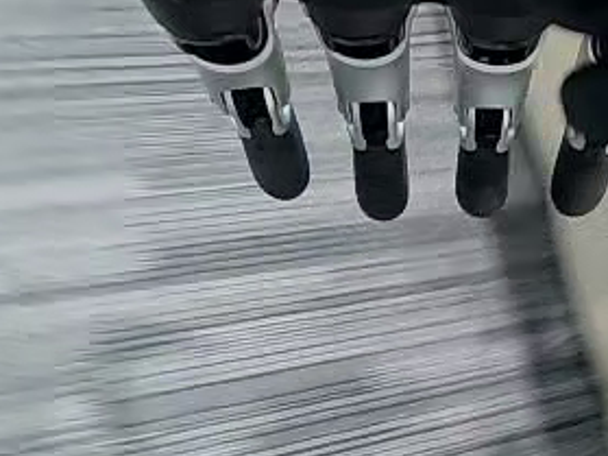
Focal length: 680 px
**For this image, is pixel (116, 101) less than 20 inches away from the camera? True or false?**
False

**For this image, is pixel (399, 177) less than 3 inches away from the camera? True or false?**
False

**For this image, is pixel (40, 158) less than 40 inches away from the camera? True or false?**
True

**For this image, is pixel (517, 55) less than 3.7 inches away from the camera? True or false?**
False

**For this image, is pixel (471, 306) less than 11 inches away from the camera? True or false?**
False

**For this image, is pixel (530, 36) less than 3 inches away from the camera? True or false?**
False

